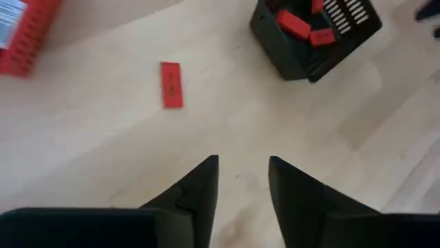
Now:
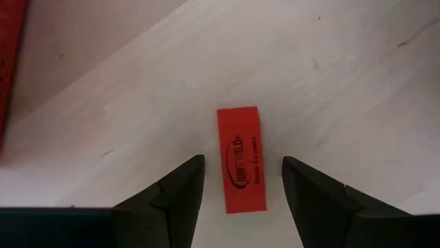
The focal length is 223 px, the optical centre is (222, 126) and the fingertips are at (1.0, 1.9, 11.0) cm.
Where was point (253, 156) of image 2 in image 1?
[177, 82]
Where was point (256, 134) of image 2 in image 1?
[178, 73]
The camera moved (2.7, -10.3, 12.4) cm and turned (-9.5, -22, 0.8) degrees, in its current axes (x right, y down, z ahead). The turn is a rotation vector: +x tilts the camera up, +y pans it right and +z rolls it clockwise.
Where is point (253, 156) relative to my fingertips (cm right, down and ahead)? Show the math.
Same point in image 1: (177, 82)
Lens distortion: small
With the camera's turn undone = (177, 82) rotated by (9.5, 22, -0.8) degrees = (263, 42)
Shift in y = 42 - 156 = -114 px
Pixels from centre = 42 - 126 = -84 px
Depth = (focal length × move down - pixels from centre × move ahead) / shift = (223 × (-10.3) - (-84) × 12.4) / (-114) = (-2296.9 - (-1041.6)) / (-114) = -1255.3 / (-114) = 11.0 cm
Right of the camera = (x - centre x) × depth / focal length = (253 - 222) × 11.0 / 223 = 1.5 cm
Down from the camera = (y - centre y) × depth / focal length = (156 - 126) × 11.0 / 223 = 1.5 cm
From the fingertips = (right, down, depth) - fingertips = (1.5, 1.5, 11.0) - (1.0, 1.9, 11.0) = (0.5, -0.4, 0.0) cm
Would the fingertips close on that exact spot? yes
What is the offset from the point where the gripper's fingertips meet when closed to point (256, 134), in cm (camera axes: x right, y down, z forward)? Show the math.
Same point in image 1: (178, 73)
Lens distortion: small
With the camera's turn undone = (178, 73) rotated by (9.5, 22, -0.8) degrees = (264, 32)
Shift in y = 32 - 134 = -102 px
Pixels from centre = 32 - 126 = -94 px
Depth = (focal length × move down - pixels from centre × move ahead) / shift = (223 × (-10.3) - (-94) × 12.4) / (-102) = (-2296.9 - (-1165.6)) / (-102) = -1131.3 / (-102) = 11.1 cm
Right of the camera = (x - centre x) × depth / focal length = (256 - 222) × 11.1 / 223 = 1.7 cm
Down from the camera = (y - centre y) × depth / focal length = (134 - 126) × 11.1 / 223 = 0.4 cm
From the fingertips = (right, down, depth) - fingertips = (1.7, 0.4, 11.1) - (1.0, 1.9, 11.0) = (0.7, -1.5, 0.1) cm
Would the fingertips close on that exact spot? maybe
